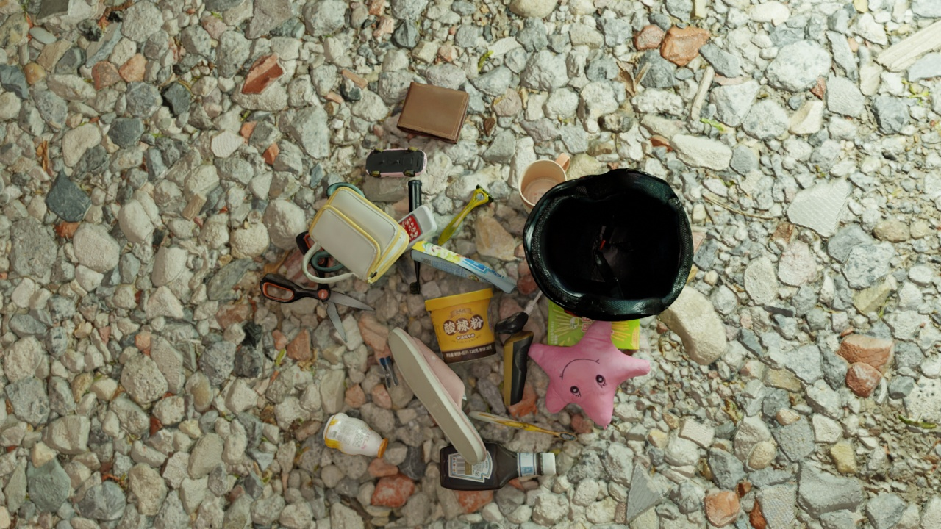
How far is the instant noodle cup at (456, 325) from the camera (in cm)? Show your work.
Opposite edges: (425, 308), (492, 295)
Actual size parallel to the image plane ~ 11.8 cm
Apparent size = sqrt((492 - 425)**2 + (308 - 295)**2) = 68 px
Focal length ~ 670 px
Depth = focal length * actual size / apparent size = 670 * 11.8 / 68 = 116.3 cm
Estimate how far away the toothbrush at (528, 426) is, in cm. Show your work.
Opposite edges: (469, 412), (575, 439)
Actual size parallel to the image plane ~ 18.9 cm
Apparent size = sqrt((575 - 469)**2 + (439 - 412)**2) = 109 px
Depth = focal length * actual size / apparent size = 670 * 18.9 / 109 = 116.2 cm
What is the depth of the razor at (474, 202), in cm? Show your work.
Opposite edges: (436, 242), (490, 195)
Actual size parallel to the image plane ~ 13.2 cm
Apparent size = sqrt((490 - 436)**2 + (242 - 195)**2) = 72 px
Depth = focal length * actual size / apparent size = 670 * 13.2 / 72 = 122.8 cm
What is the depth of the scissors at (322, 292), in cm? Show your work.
Opposite edges: (266, 274), (347, 342)
Actual size parallel to the image plane ~ 19.7 cm
Apparent size = sqrt((347 - 266)**2 + (342 - 274)**2) = 106 px
Depth = focal length * actual size / apparent size = 670 * 19.7 / 106 = 124.5 cm
